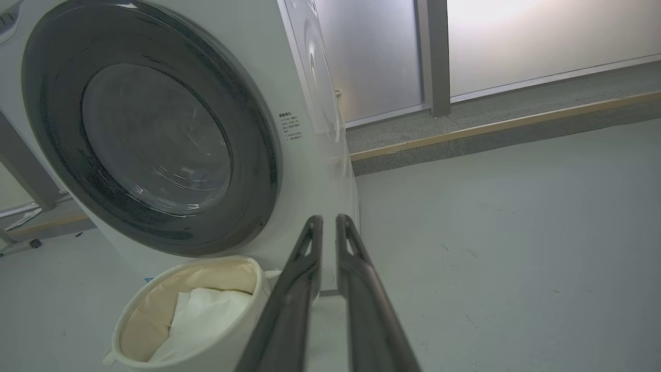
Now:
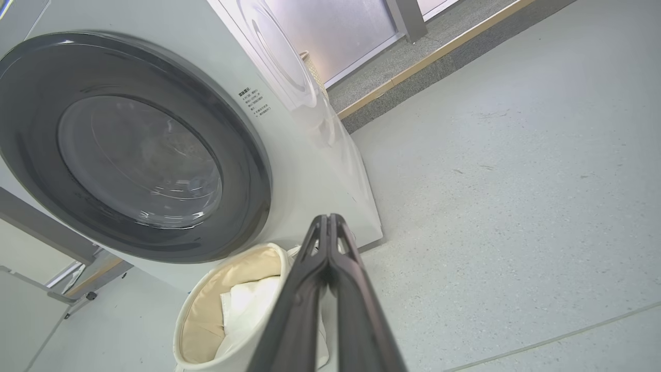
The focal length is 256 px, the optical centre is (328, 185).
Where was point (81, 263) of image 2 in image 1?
[39, 206]
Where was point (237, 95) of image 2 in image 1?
[278, 114]
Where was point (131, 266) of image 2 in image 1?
[92, 228]
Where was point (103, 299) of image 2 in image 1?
[45, 251]
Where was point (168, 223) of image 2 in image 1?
[159, 205]
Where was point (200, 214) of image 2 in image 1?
[195, 206]
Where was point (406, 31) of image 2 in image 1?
[432, 105]
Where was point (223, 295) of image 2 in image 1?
[181, 294]
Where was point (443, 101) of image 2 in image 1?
[447, 177]
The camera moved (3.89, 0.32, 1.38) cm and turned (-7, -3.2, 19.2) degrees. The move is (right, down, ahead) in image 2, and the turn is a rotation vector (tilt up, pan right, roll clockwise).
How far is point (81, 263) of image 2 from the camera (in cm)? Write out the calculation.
In image 1: (39, 206)
Lens distortion: too large to triangulate
Estimated depth ~ 168.7 cm
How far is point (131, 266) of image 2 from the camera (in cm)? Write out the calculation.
In image 1: (92, 228)
Lens distortion: too large to triangulate
Estimated depth ~ 159.0 cm
